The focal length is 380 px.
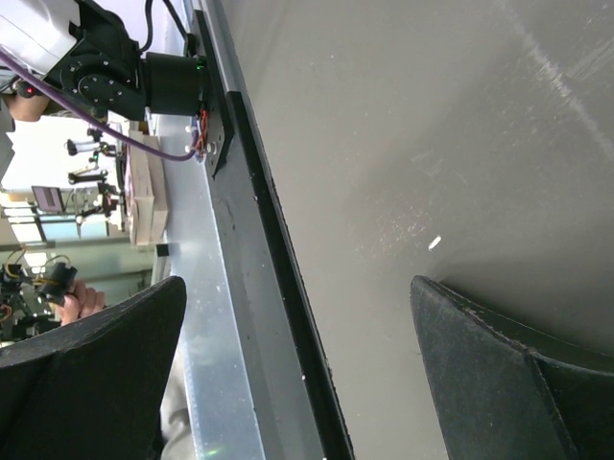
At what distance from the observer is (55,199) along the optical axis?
336.2 cm

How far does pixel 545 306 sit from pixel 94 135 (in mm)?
3814

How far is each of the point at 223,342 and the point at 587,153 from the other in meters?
0.412

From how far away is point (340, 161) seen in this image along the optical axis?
0.205m

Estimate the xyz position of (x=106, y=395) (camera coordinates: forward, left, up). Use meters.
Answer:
(0.089, 0.048, -0.039)

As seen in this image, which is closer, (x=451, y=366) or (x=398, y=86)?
(x=451, y=366)

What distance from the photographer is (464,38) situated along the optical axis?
0.128 m

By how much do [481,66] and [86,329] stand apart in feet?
0.460

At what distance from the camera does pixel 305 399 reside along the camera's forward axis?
0.260 metres

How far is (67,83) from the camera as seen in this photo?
1.103 ft

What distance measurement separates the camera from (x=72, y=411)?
2.98 inches

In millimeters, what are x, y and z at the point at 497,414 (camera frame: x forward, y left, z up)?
(84, -43, -41)

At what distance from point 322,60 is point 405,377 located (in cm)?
17.2

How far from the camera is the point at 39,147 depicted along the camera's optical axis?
10.272 ft

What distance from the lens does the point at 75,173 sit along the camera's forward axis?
9.098 ft

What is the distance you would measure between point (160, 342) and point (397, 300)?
0.101m

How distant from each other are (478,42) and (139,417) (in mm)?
158

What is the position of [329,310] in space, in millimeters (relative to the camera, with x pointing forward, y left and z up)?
(226, -14, -47)

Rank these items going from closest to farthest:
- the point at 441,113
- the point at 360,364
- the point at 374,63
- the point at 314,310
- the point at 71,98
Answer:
the point at 441,113 → the point at 374,63 → the point at 360,364 → the point at 314,310 → the point at 71,98

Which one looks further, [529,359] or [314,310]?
[314,310]

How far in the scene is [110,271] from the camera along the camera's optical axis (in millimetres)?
4562

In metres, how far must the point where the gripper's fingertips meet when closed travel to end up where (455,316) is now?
0.063

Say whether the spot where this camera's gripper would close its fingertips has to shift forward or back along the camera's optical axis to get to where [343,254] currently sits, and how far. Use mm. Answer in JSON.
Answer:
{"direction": "forward", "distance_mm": 58}

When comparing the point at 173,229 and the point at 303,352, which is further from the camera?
the point at 173,229

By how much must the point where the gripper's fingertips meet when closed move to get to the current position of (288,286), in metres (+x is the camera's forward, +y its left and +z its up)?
(0.140, 0.011, -0.020)

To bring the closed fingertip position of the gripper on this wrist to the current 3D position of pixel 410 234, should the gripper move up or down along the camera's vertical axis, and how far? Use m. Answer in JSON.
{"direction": "up", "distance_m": 0.020}

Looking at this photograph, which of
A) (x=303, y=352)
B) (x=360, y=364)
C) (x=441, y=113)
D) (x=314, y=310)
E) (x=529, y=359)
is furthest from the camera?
(x=303, y=352)
